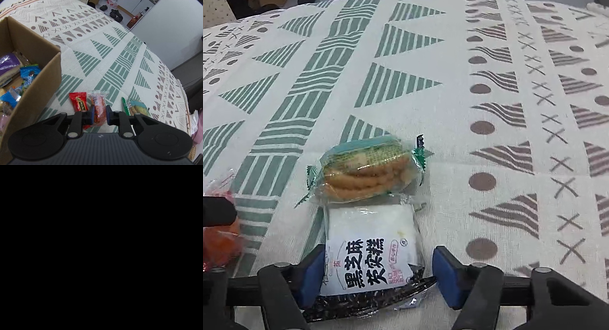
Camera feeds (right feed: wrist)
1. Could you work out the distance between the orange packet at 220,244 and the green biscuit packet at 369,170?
About 9.5 centimeters apart.
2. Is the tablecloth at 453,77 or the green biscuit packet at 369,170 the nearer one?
It's the green biscuit packet.
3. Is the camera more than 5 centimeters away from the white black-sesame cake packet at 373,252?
yes
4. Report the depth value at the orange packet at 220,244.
13.7 centimeters or so.
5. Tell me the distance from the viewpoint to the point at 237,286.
That's 7.6 centimeters.
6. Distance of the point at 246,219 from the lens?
The point at 246,219 sits about 17.6 centimeters away.
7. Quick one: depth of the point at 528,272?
I'd say 14.6 centimeters.
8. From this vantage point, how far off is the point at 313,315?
Depth: 11.0 centimeters.
